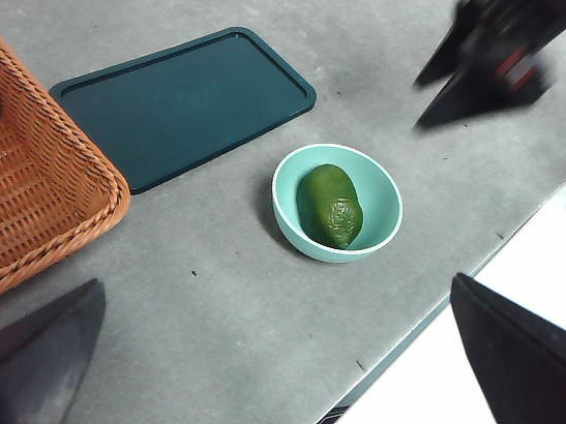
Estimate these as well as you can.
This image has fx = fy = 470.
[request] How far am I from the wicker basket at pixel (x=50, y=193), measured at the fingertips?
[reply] That's about 35.6 cm.
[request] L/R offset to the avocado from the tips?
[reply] Roughly 4.3 cm to the right.
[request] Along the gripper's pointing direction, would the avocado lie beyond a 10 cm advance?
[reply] Yep.
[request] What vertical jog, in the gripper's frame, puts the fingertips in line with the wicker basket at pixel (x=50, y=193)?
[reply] The gripper should go 8.9 cm down.
